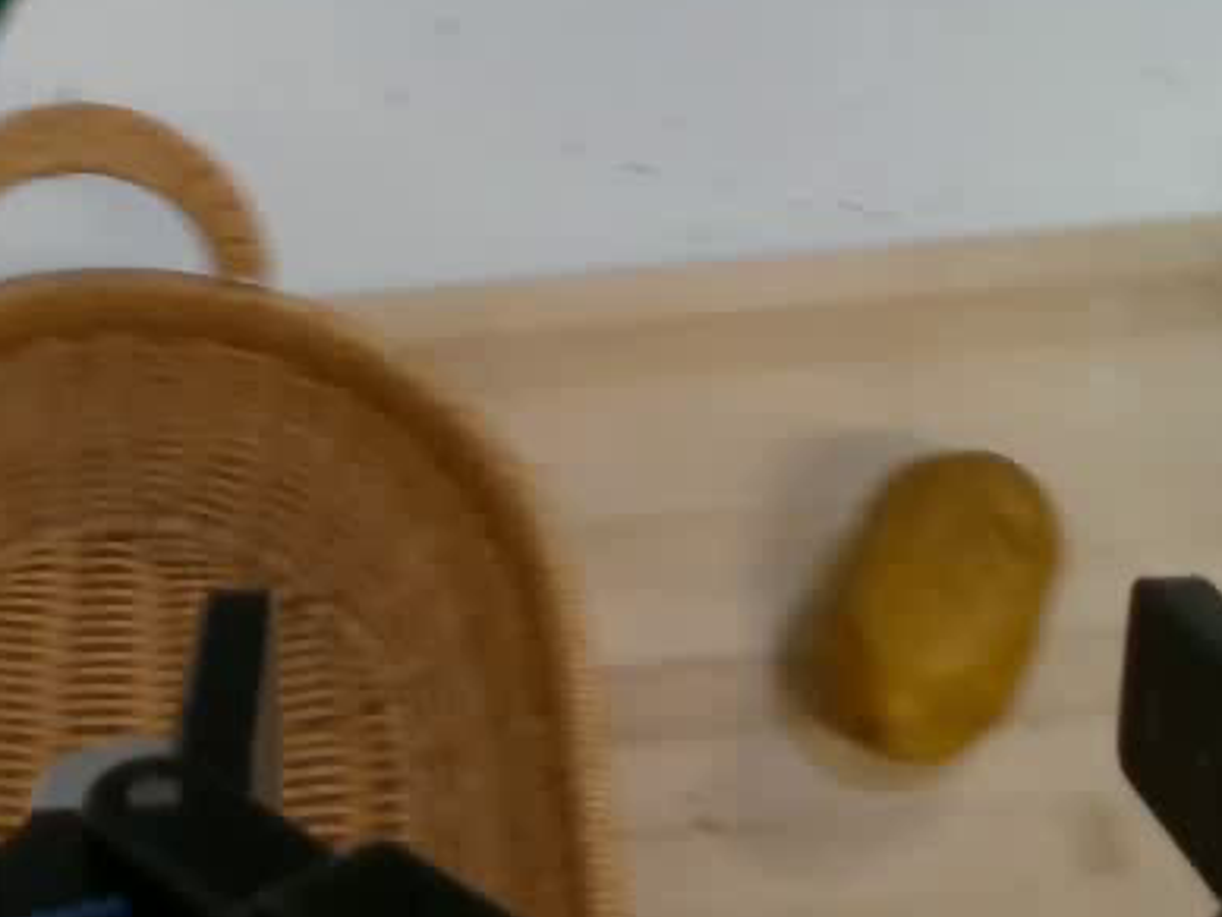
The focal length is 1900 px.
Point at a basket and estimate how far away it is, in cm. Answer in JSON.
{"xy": [51, 534], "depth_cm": 57.1}
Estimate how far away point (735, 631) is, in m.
0.56
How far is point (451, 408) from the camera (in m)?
0.52
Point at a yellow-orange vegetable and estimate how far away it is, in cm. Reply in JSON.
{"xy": [943, 606], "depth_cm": 49.9}
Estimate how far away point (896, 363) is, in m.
0.60
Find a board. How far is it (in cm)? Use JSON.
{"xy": [744, 436], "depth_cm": 59.4}
